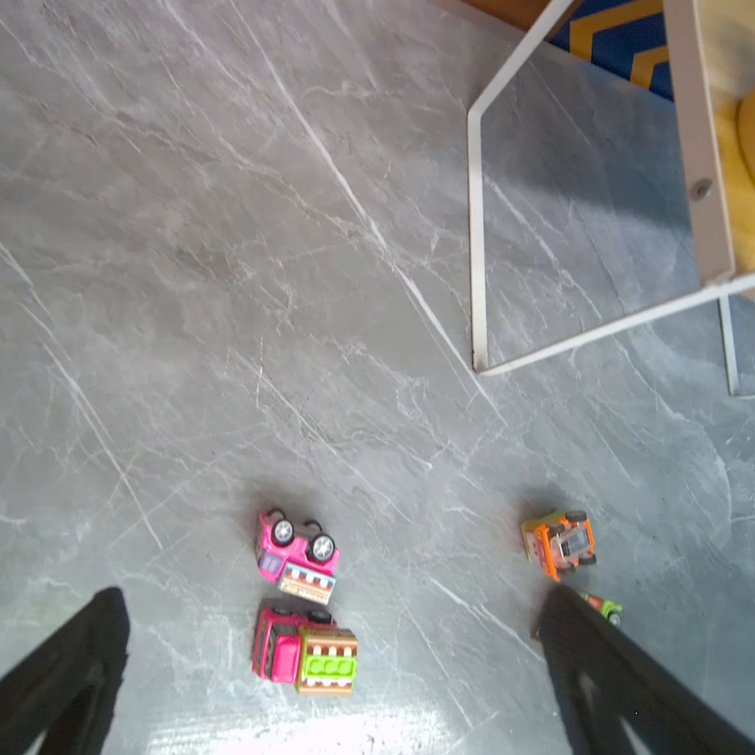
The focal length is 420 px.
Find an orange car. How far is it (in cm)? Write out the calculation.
Location: (557, 536)
Endpoints: (527, 556), (592, 532)
Apparent size = √((592 - 527)² + (556 - 532)²) = 69 px
Physical size ≈ 4.6 cm
Distance = focal length · physical size / apparent size = 420 · 4.6 / 69 = 28.0 cm
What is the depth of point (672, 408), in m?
0.368
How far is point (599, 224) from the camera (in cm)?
37.7
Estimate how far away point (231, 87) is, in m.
0.284
